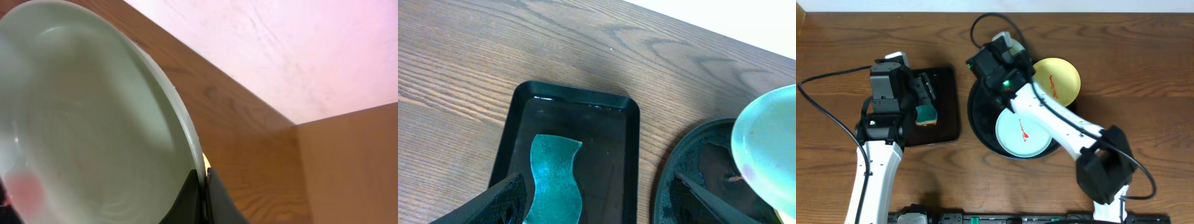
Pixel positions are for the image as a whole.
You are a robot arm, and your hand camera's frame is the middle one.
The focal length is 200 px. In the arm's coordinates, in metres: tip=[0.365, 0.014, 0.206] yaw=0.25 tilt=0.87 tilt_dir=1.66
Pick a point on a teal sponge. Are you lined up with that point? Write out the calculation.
Teal sponge: at (557, 177)
Going straight down, the gripper lands at: (570, 191)
Gap right in the picture ≈ -0.019 m
Gap up in the picture ≈ 0.016 m
Picture right, in the arm's axes = (cos(yaw), sin(yaw)) = (cos(0.25), sin(0.25)) = (0.969, 0.247)
Picture up, in the arm's axes = (-sin(yaw), cos(yaw)) = (-0.247, 0.969)
Move = gap right · picture right + gap up · picture up = -0.019 · (0.969, 0.247) + 0.016 · (-0.247, 0.969) = (-0.022, 0.011) m
Target = tip + move = (0.365, 0.014) + (-0.022, 0.011) = (0.343, 0.025) m
Length of the move = √((-0.022)² + 0.011²) = 0.025 m
Lined up (within 0.02 m)? 0.025 ≥ 0.02, so no
